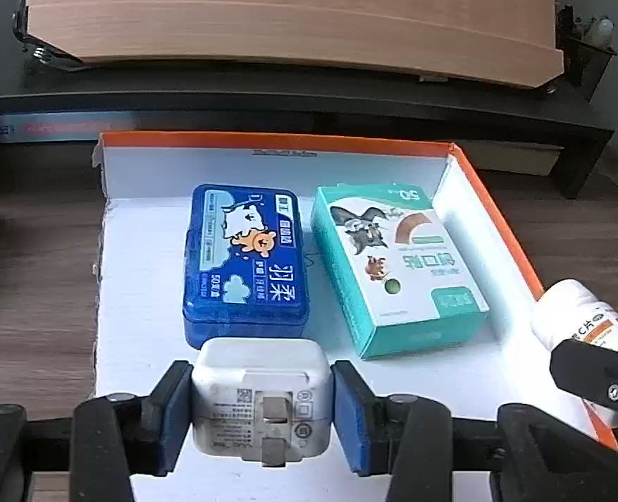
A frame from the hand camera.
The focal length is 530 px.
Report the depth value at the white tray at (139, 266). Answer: 28.0 cm
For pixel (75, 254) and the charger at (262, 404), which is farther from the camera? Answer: pixel (75, 254)
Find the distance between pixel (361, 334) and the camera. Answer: 25.8 cm
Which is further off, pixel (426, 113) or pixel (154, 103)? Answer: pixel (426, 113)
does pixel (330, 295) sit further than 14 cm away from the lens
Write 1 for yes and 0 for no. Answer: 1
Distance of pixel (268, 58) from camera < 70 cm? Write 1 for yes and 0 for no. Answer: 1
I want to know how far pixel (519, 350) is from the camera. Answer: 27.6 cm
